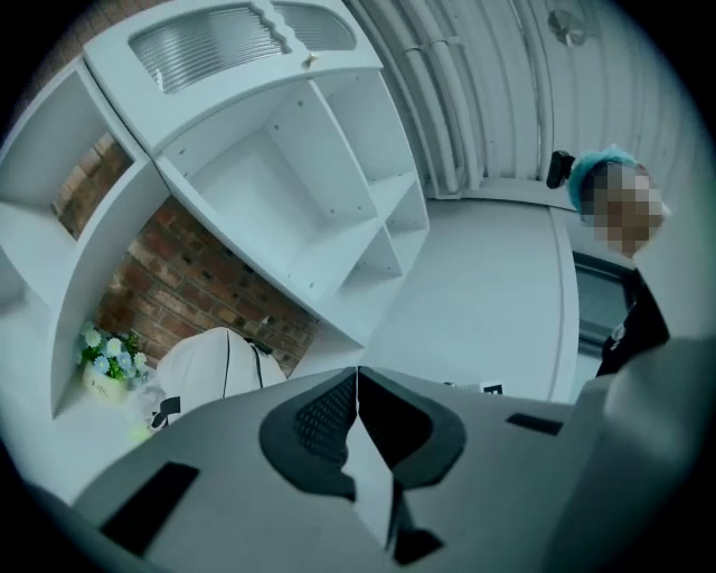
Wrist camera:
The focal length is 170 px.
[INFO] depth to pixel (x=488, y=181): 109 centimetres
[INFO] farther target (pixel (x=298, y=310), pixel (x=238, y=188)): pixel (x=298, y=310)
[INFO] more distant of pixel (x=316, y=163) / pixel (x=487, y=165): pixel (x=487, y=165)
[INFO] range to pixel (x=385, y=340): 90 centimetres
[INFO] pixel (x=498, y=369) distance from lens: 57 centimetres
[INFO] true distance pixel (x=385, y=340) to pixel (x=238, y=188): 92 centimetres
